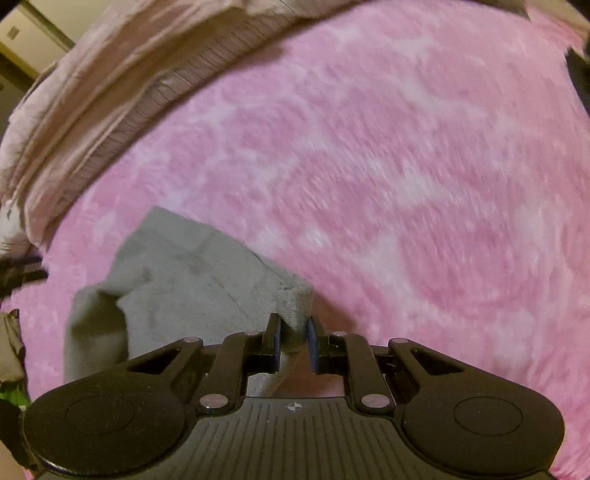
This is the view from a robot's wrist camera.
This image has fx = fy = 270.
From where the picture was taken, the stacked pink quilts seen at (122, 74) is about 37.4 cm away.
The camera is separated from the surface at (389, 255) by 23.6 cm.
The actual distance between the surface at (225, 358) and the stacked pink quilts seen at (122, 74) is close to 56.0 cm.
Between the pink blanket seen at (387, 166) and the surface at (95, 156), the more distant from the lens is the surface at (95, 156).
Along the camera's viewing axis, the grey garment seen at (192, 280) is 29.6 cm out.
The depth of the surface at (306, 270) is 26.0 cm.
